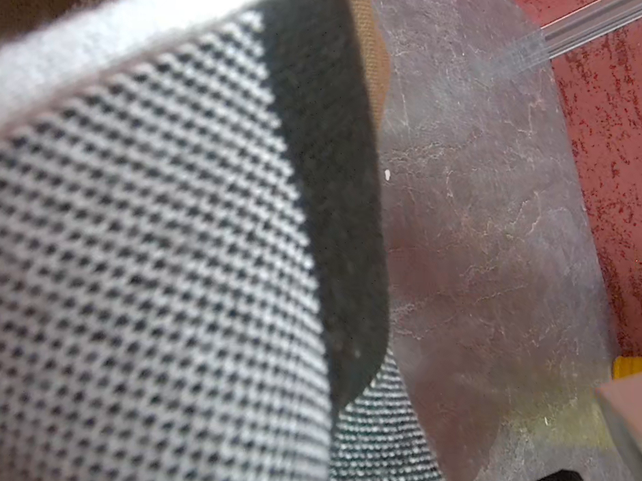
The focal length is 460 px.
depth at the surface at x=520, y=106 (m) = 0.535
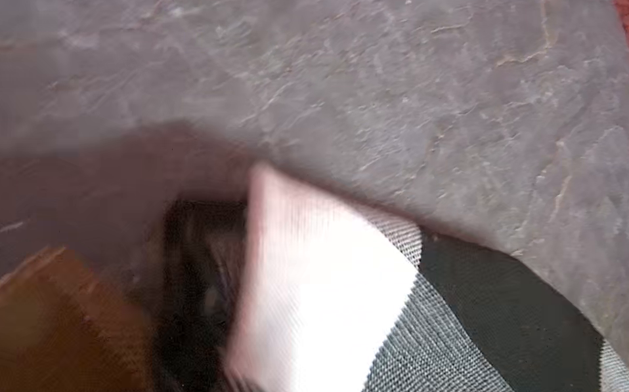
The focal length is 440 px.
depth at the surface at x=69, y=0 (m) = 0.162
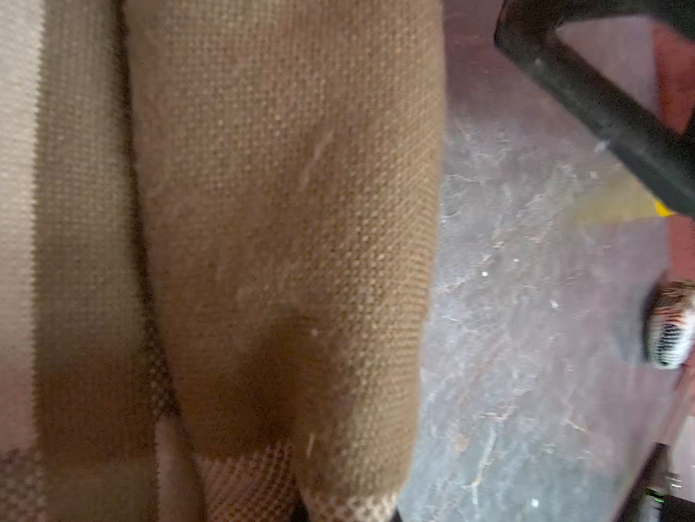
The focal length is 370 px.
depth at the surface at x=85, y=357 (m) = 0.082
